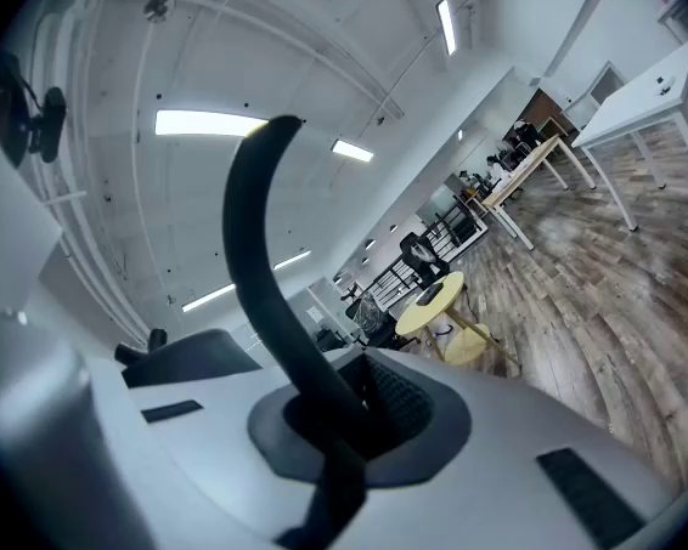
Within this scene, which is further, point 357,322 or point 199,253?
point 199,253

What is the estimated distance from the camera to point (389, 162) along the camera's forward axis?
4035 millimetres

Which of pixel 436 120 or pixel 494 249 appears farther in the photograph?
pixel 436 120

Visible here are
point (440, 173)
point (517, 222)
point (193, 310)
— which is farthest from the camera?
point (440, 173)

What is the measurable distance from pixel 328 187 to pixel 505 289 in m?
4.551

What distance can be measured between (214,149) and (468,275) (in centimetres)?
445.8

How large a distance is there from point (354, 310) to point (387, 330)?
2.059 ft

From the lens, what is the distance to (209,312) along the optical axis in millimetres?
4183

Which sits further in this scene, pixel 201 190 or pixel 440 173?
pixel 440 173

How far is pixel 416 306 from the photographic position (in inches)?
53.27

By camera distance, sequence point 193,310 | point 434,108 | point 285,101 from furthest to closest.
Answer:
point 193,310
point 434,108
point 285,101

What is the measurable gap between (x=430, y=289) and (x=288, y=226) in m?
4.658

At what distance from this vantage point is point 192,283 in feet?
12.686

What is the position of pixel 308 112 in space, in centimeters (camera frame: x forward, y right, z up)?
(232.6, -65.0, 262.9)

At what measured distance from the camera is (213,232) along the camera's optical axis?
10.935ft

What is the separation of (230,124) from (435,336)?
324.1 centimetres

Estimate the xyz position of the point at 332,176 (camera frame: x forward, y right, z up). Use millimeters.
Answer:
(4314, -332, 2517)

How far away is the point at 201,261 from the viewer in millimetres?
3643

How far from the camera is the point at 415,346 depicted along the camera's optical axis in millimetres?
2401

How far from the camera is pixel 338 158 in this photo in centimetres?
382.7

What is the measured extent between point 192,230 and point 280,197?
1.944 m

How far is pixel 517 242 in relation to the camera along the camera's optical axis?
196.1 cm

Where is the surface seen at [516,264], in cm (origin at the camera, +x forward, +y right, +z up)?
(167.3, 207.0, 9.0)
